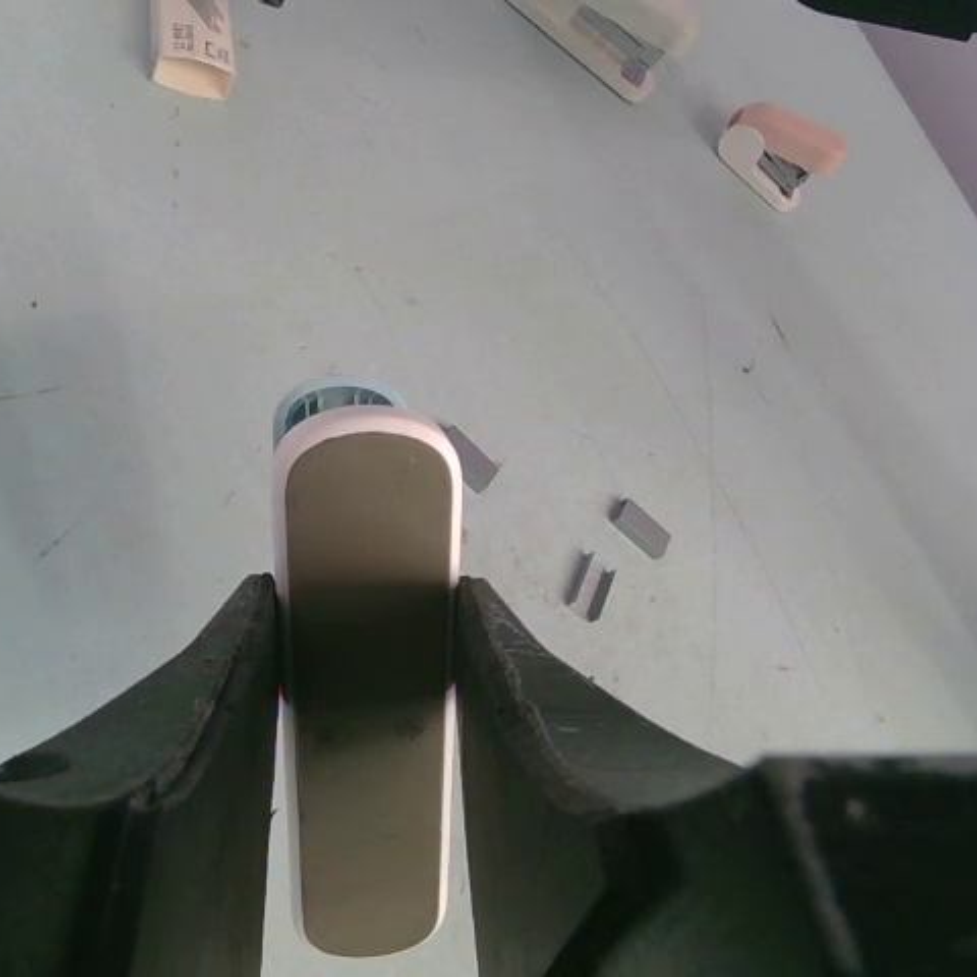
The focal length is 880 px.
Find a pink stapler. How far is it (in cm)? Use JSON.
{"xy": [778, 147], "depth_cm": 50.7}
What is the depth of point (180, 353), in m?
0.31
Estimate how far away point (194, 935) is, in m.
0.08
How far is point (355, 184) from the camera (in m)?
0.38
